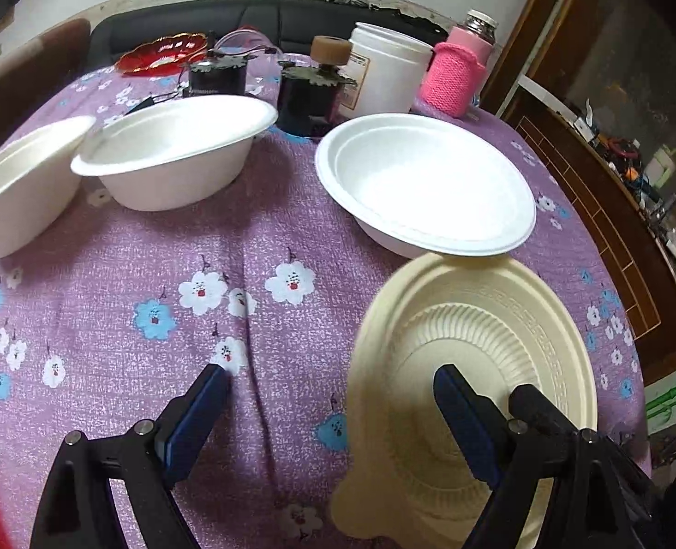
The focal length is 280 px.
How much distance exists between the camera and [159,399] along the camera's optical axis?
9.7 centimetres

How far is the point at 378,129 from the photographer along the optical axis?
0.177 m

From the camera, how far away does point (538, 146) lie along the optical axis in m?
0.830

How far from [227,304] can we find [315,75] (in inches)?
7.74

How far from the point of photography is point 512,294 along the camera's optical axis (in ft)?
0.444

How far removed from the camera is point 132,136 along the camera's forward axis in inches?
5.83

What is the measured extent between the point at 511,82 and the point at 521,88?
207 mm

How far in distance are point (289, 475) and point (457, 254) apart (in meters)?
0.117

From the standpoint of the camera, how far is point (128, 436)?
57 mm

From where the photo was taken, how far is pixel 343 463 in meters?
0.103

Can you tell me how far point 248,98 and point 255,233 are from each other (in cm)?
10.4

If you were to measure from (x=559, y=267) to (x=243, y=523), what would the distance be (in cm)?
32.1

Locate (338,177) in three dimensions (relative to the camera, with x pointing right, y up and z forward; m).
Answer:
(0.001, 0.054, 0.151)

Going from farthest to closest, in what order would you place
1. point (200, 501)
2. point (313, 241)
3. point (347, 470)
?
1. point (313, 241)
2. point (347, 470)
3. point (200, 501)

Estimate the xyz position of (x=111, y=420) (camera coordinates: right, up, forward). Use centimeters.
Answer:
(-10.1, -6.3, 8.3)

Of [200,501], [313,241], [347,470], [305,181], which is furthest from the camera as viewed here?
[305,181]

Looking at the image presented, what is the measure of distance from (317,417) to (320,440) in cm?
1.1

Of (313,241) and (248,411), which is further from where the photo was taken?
(313,241)

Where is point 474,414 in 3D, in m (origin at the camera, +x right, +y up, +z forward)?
(0.044, -0.044, 0.076)

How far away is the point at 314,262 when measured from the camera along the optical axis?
153mm

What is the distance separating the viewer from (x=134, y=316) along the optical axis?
4.42 inches

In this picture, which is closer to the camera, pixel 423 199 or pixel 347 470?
pixel 347 470

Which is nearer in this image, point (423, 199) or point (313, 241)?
point (313, 241)
